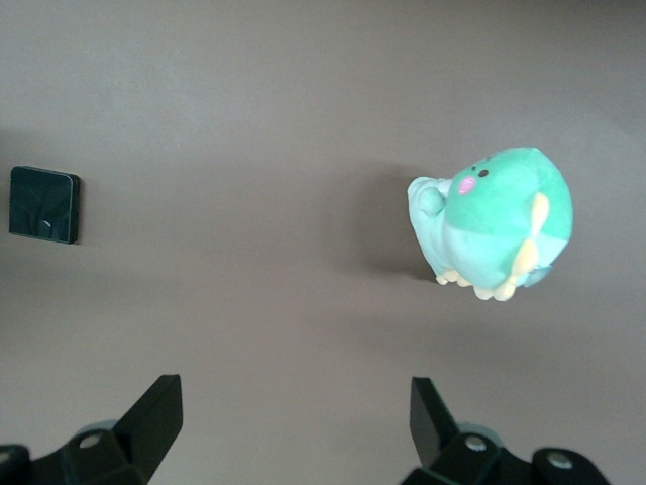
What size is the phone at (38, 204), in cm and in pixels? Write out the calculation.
True size: about 7.7 cm
Opposite edges: (9, 202), (78, 207)
Apparent size = sqrt((78 - 9)^2 + (207 - 202)^2) = 69 px
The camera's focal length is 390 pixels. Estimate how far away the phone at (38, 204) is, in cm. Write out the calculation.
Depth = focal length * true size / apparent size = 390 * 7.7 / 69 = 43.5 cm
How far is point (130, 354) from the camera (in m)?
0.512
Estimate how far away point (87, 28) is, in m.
0.441
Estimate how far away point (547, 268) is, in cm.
31.9
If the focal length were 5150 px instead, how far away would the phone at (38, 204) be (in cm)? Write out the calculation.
Depth = focal length * true size / apparent size = 5150 * 7.7 / 69 = 574.7 cm
